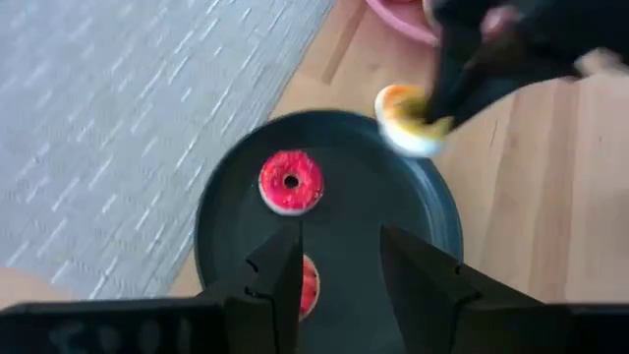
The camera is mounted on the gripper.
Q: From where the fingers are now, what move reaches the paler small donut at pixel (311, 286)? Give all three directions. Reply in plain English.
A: 1.5 centimeters left, 9.8 centimeters down and 9.6 centimeters forward from the fingertips.
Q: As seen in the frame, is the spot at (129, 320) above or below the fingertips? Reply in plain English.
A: The spot at (129, 320) appears below the fingertips in the frame.
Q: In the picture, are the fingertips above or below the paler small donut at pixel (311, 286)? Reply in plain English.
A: In the picture, the fingertips are above the paler small donut at pixel (311, 286).
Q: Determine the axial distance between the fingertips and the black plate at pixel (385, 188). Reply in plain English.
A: I'd say 17.1 centimeters.
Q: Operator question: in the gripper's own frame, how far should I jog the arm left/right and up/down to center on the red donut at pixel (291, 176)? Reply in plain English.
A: In gripper coordinates, pointing the fingers straight at the red donut at pixel (291, 176) calls for a shift of 3.2 centimeters left and 3.3 centimeters down.
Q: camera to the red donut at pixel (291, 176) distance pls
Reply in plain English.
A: The camera is 26.7 centimeters from the red donut at pixel (291, 176).
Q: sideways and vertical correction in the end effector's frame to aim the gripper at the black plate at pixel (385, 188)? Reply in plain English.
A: To center the black plate at pixel (385, 188) on the tool axis, the gripper moves 5.1 centimeters right and 5.0 centimeters down.
